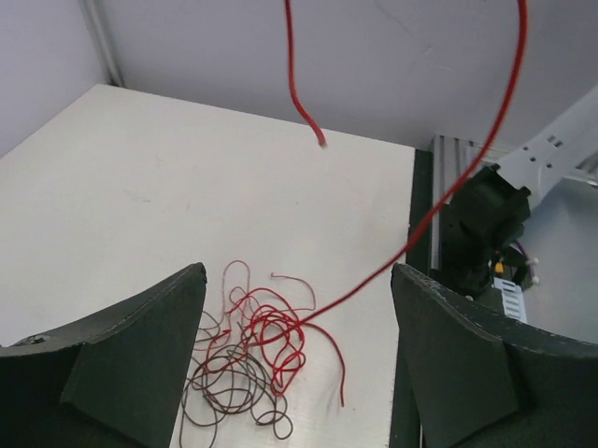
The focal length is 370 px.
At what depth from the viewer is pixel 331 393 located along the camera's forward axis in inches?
16.28

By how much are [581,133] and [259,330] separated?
0.43 m

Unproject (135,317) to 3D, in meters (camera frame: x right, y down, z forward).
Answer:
(-0.041, 0.022, 0.089)

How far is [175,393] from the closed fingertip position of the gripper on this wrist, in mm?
62

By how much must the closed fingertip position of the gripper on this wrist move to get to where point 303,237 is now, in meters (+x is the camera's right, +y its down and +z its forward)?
(0.005, -0.005, 0.407)

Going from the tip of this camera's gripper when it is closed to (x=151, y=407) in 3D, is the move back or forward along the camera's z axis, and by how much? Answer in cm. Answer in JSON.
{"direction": "back", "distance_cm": 5.2}

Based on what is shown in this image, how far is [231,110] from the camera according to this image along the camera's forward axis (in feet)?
2.50

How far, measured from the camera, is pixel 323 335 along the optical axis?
0.46 metres

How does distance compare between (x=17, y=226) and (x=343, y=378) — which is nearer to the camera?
(x=343, y=378)

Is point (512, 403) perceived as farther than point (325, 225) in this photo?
No

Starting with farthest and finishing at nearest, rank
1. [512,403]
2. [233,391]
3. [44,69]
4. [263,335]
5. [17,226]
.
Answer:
[44,69] > [17,226] > [263,335] > [233,391] > [512,403]

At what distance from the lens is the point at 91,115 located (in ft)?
2.37

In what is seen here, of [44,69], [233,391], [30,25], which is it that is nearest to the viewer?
[233,391]

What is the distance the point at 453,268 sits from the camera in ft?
1.72

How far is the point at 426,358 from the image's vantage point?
0.359 feet

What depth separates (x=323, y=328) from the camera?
0.46 meters

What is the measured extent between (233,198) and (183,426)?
1.110ft

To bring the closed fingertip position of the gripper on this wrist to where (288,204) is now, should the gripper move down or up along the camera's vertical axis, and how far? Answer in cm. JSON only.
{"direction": "up", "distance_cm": 5.8}

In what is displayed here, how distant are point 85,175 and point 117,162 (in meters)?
0.05

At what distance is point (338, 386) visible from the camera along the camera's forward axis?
1.374 feet

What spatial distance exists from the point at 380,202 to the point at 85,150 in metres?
0.53

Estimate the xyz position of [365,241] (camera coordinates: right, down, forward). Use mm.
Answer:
(99, 18, 561)

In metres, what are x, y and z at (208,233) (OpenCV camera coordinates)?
(-0.138, 0.006, 0.550)

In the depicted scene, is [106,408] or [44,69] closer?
[106,408]

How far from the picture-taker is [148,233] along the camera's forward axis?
0.54 meters

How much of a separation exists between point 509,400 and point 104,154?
720 millimetres

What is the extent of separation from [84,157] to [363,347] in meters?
0.57
